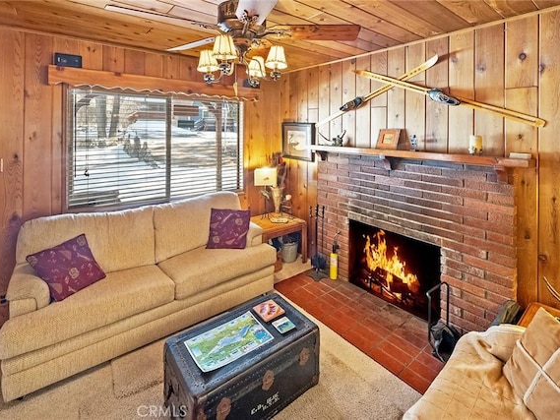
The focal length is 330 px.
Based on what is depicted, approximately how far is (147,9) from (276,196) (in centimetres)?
259

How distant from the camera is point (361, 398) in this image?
212cm

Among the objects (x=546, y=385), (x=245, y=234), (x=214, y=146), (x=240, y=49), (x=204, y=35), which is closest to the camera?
(x=546, y=385)

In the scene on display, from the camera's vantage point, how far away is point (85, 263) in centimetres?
256

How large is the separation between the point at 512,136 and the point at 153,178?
10.8 feet

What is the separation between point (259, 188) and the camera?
4.49 meters

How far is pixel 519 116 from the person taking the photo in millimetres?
2333

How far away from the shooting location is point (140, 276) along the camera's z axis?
2.68 metres

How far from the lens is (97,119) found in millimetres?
3155

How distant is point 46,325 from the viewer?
2.08 meters

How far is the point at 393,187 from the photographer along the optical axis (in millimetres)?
3184

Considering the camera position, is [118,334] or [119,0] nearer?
[119,0]

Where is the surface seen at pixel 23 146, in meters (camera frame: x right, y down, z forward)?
(-2.16, -0.54, 2.77)

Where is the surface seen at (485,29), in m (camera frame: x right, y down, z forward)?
(1.53, -1.35, 2.47)

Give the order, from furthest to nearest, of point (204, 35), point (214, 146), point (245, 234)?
point (214, 146) → point (245, 234) → point (204, 35)

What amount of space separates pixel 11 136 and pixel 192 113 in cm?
170

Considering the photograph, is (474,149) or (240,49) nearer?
(240,49)

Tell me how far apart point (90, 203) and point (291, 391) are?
2539 mm

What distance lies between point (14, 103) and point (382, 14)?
2937 mm

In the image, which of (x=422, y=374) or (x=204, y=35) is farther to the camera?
(x=204, y=35)

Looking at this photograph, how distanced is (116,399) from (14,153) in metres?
2.14

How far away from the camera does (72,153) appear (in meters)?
3.05

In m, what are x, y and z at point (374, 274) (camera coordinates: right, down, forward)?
(1.00, 0.69, 3.51)
